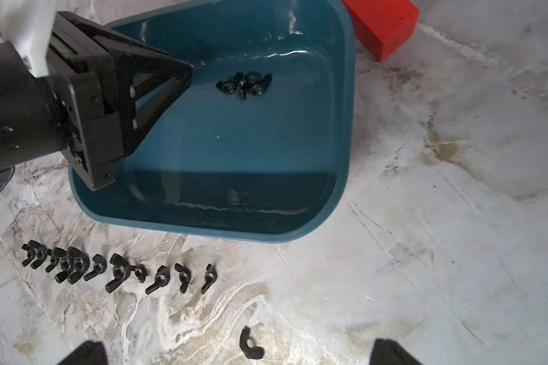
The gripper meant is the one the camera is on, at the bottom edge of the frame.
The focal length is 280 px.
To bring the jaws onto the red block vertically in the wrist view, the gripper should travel 11 centimeters up.
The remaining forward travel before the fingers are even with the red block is 17 centimeters.
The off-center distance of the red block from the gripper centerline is 10 centimeters to the right.
